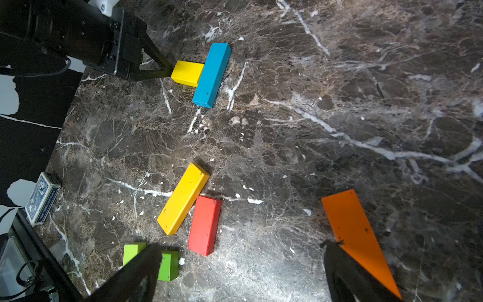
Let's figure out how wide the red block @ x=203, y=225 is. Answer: approximately 32 millimetres
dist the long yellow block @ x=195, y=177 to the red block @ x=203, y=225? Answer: approximately 57 millimetres
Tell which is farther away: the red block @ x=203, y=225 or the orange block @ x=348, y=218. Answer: the red block
